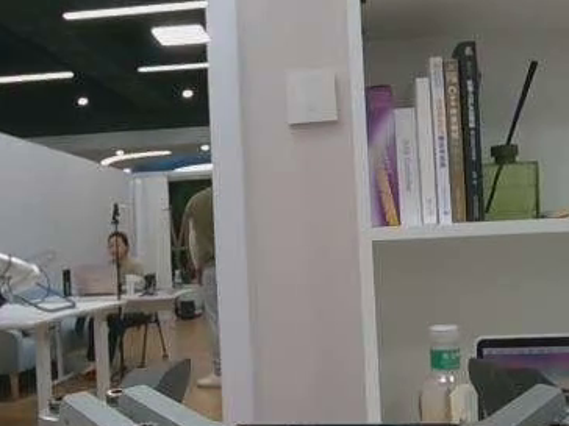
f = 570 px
1. How far is the spot at x=436, y=248 from where the picture was taken? A rough figure will do.
About 1027 mm.
2. What's the distance to the spot at x=269, y=31 from the camera position? A rough figure will do.
About 1058 mm.
3. Compute the depth of the spot at x=263, y=27 in camera coordinates. A rough figure will do.
About 1059 mm.
